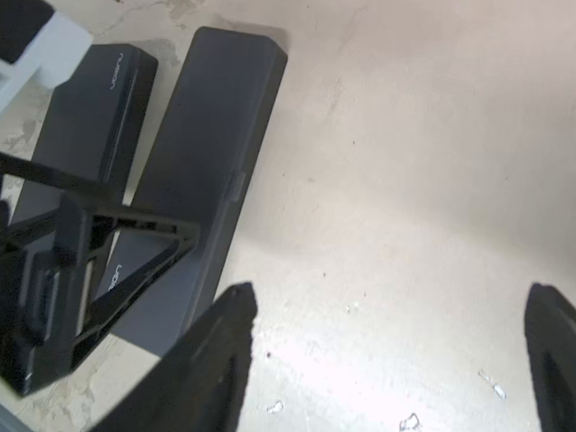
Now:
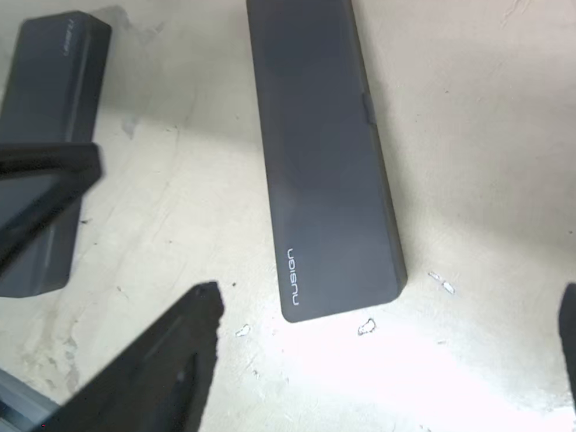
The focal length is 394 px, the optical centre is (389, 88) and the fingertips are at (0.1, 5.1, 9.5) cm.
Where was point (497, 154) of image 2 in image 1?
[558, 253]
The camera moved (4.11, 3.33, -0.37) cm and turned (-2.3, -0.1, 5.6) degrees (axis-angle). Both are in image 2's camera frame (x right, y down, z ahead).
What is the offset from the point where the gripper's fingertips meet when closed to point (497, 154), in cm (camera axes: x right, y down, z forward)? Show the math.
Same point in image 1: (558, 253)
Lens distortion: small
Without the rotation = (558, 253) rotated by (2.3, 0.1, -5.6) degrees = (571, 218)
Shift in x = 571 - 497 = 74 px
Pixels from centre = 571 - 389 = 182 px
Depth = (focal length · move right - pixels from centre · move ahead) / shift = (394 · 4.11 - 182 · (-0.37)) / 74 = (1619.34 - (-67.34)) / 74 = 1686.68 / 74 = 22.8 cm
Right of the camera ≈ 6.3 cm
Down from the camera ≈ 3.6 cm
Offset = (right, down, depth) - fingertips = (6.3, 3.6, 22.8) - (0.1, 5.1, 9.5) = (6.2, -1.5, 13.3) cm
If I closed now, would that point be between the fingertips? no
